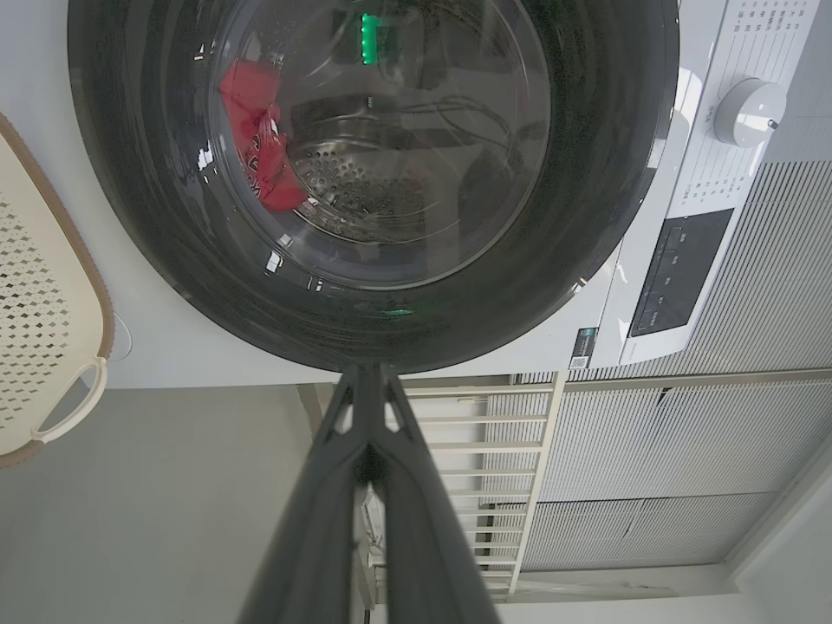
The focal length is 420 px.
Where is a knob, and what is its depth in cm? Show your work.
Location: (749, 110)
Opposite edges: (740, 146), (758, 79)
Size in the image = √((758 - 740)² + (146 - 79)²) = 69 px
Actual size ≈ 5.5 cm
Depth = focal length · actual size / size in the image = 420 · 5.5 / 69 = 33.5 cm
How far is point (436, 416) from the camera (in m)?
2.064
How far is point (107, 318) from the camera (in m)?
0.487
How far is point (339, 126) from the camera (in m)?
0.444
